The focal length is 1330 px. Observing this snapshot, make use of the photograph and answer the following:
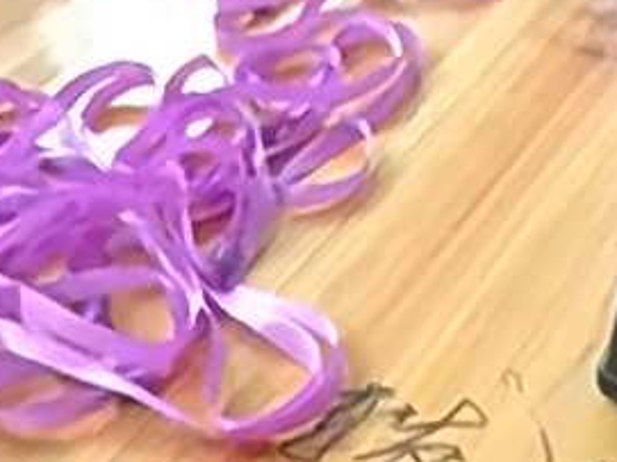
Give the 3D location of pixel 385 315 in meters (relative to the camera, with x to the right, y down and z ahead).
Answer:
(0.028, 0.030, 0.472)

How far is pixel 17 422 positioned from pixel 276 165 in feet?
0.53

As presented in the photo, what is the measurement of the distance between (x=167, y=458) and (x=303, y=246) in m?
0.11

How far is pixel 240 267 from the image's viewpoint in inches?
19.84

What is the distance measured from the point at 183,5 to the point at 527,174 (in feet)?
0.91

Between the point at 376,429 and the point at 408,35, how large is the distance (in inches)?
9.68

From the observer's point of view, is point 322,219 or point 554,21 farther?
point 554,21

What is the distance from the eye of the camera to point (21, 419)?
447mm

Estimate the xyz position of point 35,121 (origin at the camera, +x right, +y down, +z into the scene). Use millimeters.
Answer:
(-119, -47, 587)

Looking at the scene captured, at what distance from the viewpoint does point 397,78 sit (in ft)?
1.95

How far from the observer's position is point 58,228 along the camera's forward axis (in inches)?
20.29

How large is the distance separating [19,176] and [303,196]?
118 millimetres

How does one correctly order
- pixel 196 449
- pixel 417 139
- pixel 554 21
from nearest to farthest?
pixel 196 449
pixel 417 139
pixel 554 21

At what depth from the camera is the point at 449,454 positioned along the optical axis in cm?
41.5

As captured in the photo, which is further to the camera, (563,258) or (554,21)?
(554,21)

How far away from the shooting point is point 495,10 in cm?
64.4

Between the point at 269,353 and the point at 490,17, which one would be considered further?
the point at 490,17

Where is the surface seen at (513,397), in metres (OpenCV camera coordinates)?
(0.067, 0.054, 0.431)

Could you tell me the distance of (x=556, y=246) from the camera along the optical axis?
49.0 centimetres

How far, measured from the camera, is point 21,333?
46.6 cm

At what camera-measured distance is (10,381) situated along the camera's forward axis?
0.46 meters

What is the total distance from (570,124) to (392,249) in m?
0.10

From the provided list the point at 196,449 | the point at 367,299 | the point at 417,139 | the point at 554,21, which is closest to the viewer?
the point at 196,449
